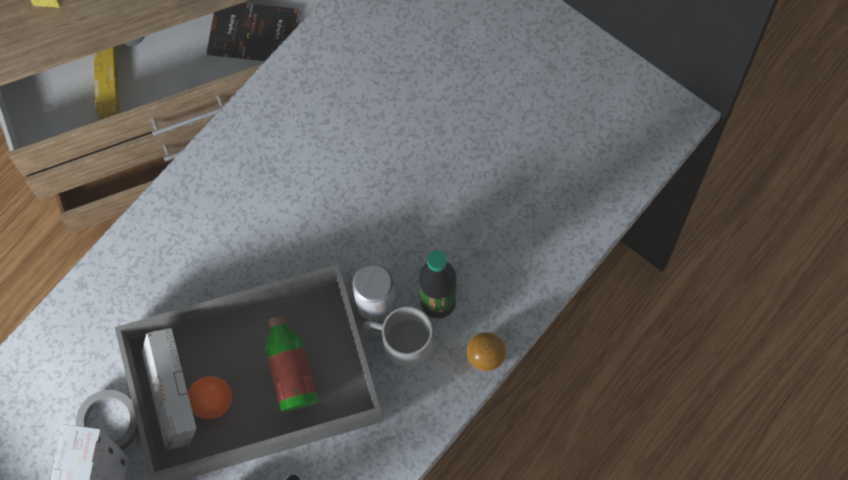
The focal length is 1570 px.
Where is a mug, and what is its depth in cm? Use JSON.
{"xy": [404, 335], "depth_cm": 262.5}
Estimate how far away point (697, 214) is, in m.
3.634
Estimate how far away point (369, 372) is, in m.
2.532
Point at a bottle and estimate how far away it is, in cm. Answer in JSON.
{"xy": [289, 367], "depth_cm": 252.5}
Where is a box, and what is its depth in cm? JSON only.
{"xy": [168, 389], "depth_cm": 249.9}
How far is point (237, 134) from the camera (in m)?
2.752
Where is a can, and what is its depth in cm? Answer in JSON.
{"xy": [374, 292], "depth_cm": 252.7}
